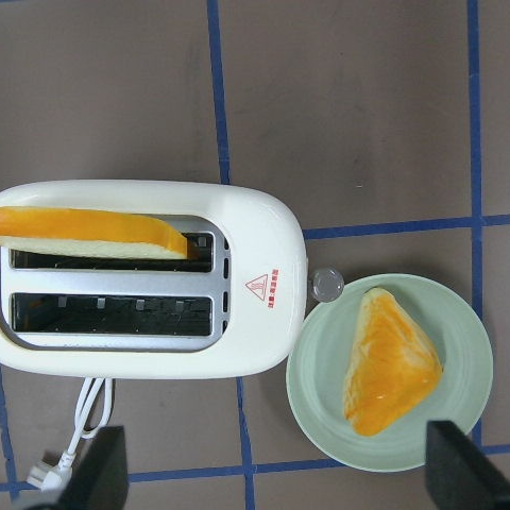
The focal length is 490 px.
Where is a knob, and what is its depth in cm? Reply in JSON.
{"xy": [326, 283], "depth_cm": 33.7}
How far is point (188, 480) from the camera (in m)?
0.516
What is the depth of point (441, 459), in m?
0.134
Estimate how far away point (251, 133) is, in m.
0.467
